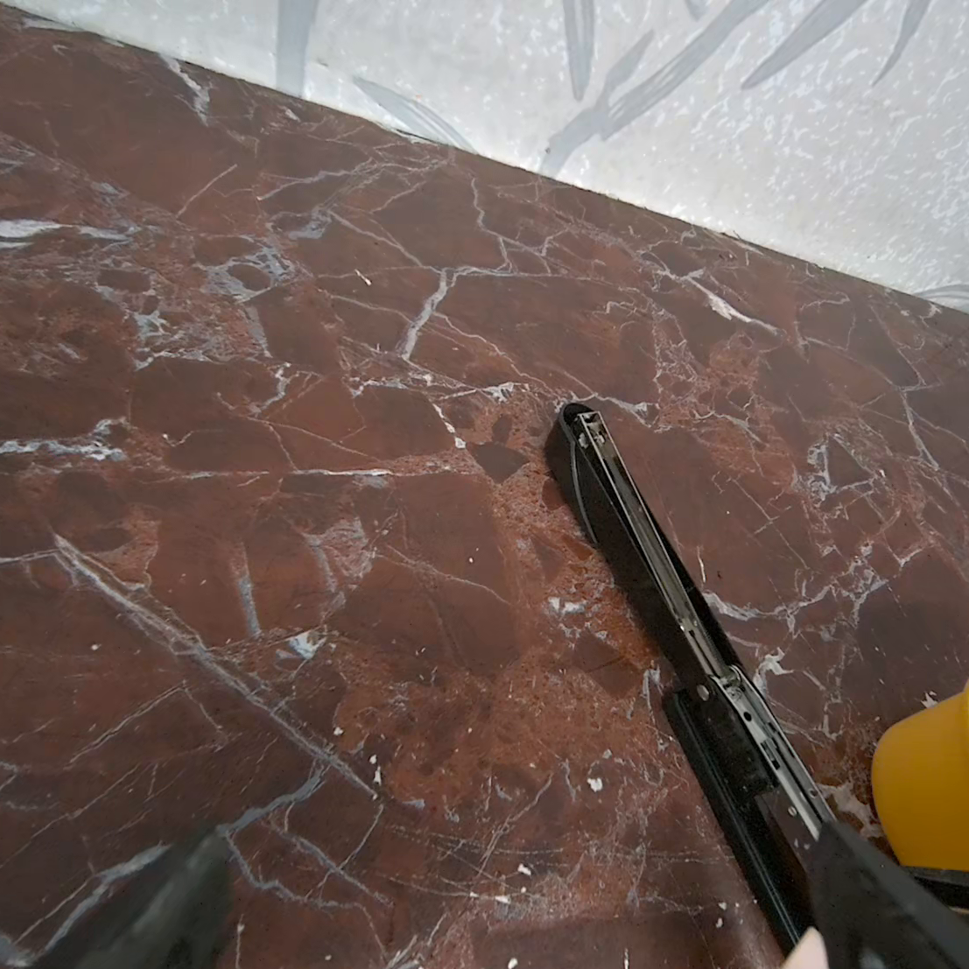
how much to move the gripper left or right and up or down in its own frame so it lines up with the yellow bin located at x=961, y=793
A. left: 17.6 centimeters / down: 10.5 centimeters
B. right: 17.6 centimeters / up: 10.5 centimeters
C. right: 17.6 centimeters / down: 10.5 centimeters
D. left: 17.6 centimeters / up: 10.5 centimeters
C. right: 17.6 centimeters / down: 10.5 centimeters
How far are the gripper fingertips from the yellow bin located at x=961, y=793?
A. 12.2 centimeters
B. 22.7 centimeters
B. 22.7 centimeters
